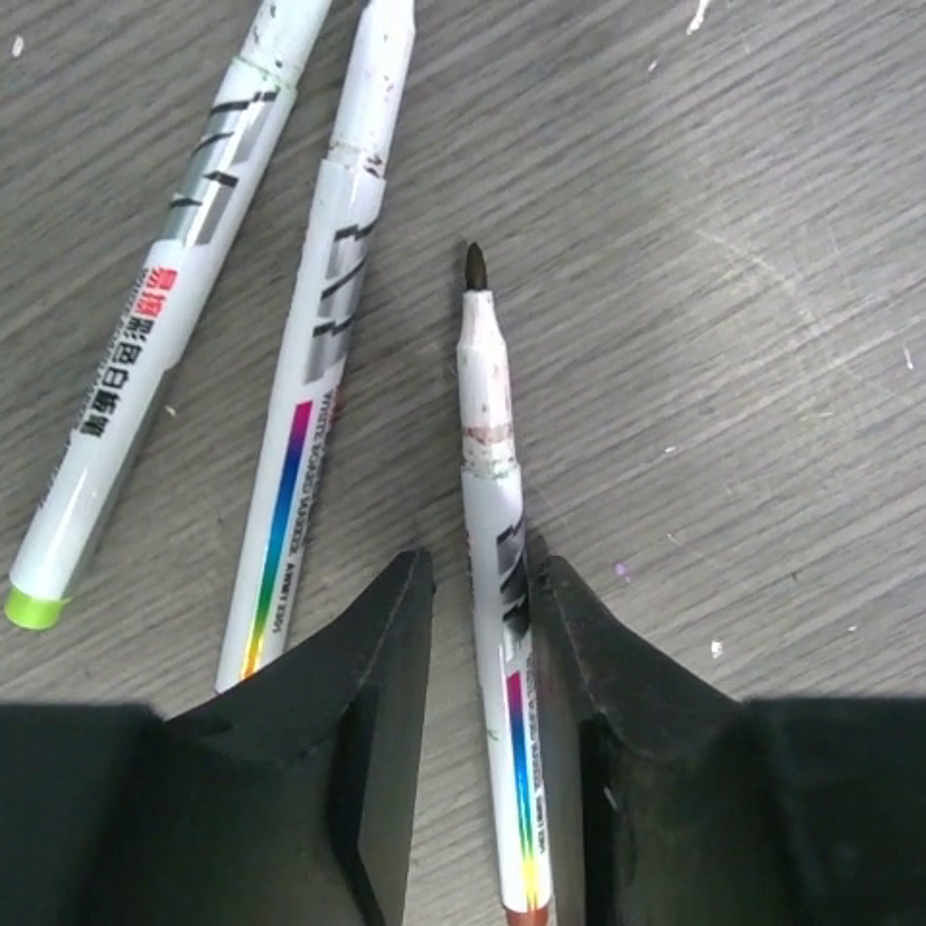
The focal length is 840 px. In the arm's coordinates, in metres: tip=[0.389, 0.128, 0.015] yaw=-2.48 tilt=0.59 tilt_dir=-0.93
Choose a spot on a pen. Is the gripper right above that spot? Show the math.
Pen: pixel (261, 76)
Going straight down, the gripper lands at: (476, 574)
Offset right in the picture ≈ -0.030 m
Offset up in the picture ≈ 0.080 m
Picture right, in the arm's axes = (cos(yaw), sin(yaw)) = (cos(-2.48), sin(-2.48)) = (-0.789, -0.614)
Picture up, in the arm's axes = (-sin(yaw), cos(yaw)) = (0.614, -0.789)
Move = offset right × picture right + offset up × picture up = -0.030 × (-0.789, -0.614) + 0.080 × (0.614, -0.789) = (0.073, -0.045) m
New position = tip + move = (0.389, 0.128) + (0.073, -0.045) = (0.462, 0.083) m
Distance to move = √(0.073² + (-0.045)²) = 0.086 m
Lined up (within 0.02 m)? 0.086 ≥ 0.02, so no
